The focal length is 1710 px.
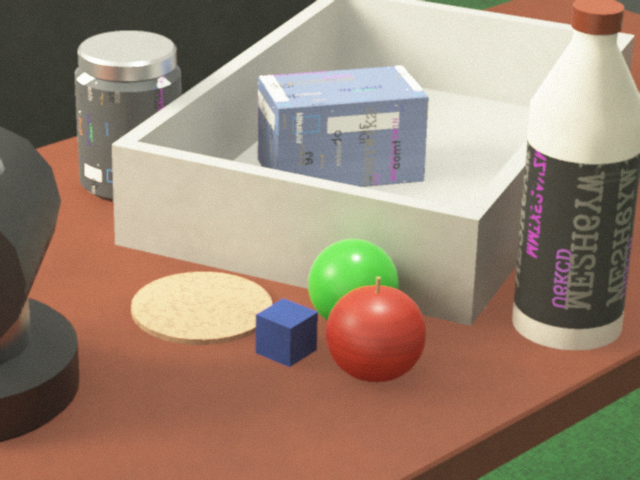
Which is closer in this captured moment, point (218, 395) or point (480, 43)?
point (218, 395)

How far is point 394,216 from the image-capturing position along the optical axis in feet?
3.550

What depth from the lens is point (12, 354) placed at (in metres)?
0.972

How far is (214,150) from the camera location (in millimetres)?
1274

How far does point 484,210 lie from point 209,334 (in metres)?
0.188

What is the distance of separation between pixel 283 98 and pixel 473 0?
3.045m

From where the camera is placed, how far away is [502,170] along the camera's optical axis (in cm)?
112.7

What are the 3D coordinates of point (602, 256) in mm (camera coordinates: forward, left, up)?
(1040, -171, -10)

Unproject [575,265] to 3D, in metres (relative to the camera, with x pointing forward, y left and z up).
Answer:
(1.041, -0.155, -0.015)

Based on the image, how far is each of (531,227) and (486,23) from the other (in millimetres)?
396

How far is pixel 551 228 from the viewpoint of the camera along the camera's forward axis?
1036mm

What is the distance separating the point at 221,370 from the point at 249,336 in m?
0.045

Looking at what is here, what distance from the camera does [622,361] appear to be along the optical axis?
1.058m

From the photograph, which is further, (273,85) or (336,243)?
(273,85)

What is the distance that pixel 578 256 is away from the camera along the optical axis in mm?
1038

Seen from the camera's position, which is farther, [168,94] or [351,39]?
[351,39]

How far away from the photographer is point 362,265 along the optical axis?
3.454 feet
